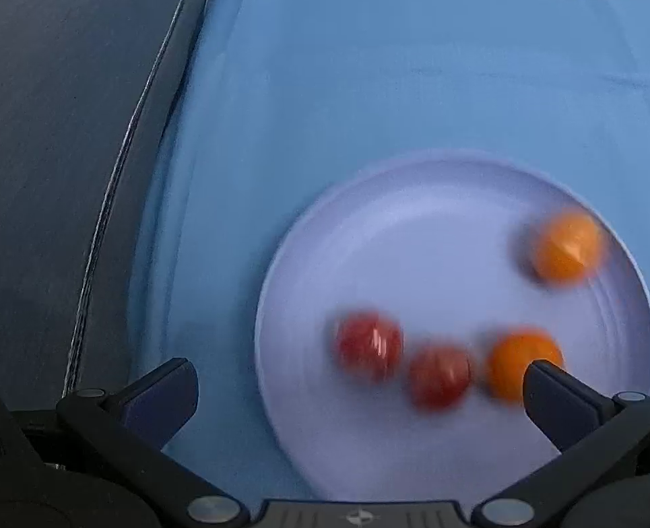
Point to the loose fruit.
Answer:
[564, 246]

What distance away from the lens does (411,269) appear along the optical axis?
258 mm

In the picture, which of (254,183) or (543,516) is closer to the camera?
(543,516)

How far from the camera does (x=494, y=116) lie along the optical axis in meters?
0.307

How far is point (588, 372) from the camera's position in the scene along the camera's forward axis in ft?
0.747

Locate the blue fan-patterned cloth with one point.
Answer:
(446,76)

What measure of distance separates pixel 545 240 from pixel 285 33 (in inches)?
9.51

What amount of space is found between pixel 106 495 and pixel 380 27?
364mm

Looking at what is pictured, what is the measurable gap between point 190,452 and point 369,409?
3.53 inches

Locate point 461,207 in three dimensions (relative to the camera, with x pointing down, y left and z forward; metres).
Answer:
(-0.031, -0.075, 0.267)

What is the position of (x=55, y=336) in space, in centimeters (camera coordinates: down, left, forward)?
(3.3, 12.1, 20.0)

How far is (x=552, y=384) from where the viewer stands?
0.376 ft

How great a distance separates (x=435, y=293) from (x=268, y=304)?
3.34 inches

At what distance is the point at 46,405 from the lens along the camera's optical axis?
187 mm

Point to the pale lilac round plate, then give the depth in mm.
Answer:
(446, 211), 268 mm

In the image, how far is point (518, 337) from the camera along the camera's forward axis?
21.7 centimetres

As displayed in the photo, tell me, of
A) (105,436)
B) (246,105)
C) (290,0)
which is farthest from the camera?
(290,0)

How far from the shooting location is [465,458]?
220 mm

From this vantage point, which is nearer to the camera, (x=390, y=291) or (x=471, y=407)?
(x=471, y=407)

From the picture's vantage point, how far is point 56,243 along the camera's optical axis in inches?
8.09
